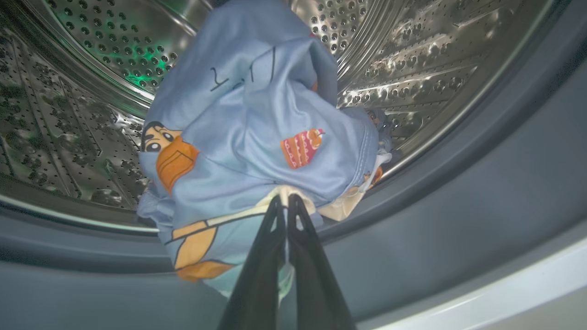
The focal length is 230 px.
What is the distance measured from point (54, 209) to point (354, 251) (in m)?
0.19

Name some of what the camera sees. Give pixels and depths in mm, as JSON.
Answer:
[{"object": "grey seal", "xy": [459, 207], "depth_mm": 123}]

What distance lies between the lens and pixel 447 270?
0.11 m

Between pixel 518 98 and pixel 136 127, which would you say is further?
pixel 136 127

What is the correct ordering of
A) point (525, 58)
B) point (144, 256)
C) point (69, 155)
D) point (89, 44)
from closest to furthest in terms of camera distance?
point (525, 58), point (144, 256), point (69, 155), point (89, 44)

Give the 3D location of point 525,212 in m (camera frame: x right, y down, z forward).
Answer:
(0.105, 0.022, 0.098)

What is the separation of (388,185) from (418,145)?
3.4 centimetres

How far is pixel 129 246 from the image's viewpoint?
143 millimetres

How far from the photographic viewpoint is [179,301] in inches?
5.05

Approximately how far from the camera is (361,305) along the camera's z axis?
4.74 inches

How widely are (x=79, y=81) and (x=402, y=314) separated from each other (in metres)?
0.45

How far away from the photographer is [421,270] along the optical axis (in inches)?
4.75

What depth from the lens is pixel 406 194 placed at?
0.15 meters

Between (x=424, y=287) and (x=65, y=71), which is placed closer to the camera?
(x=424, y=287)

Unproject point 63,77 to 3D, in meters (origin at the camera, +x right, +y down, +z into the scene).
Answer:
(-0.301, -0.115, 0.283)

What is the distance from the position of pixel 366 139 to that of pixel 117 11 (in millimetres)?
367

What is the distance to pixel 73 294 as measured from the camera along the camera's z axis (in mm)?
108

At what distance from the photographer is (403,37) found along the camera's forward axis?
1.075ft
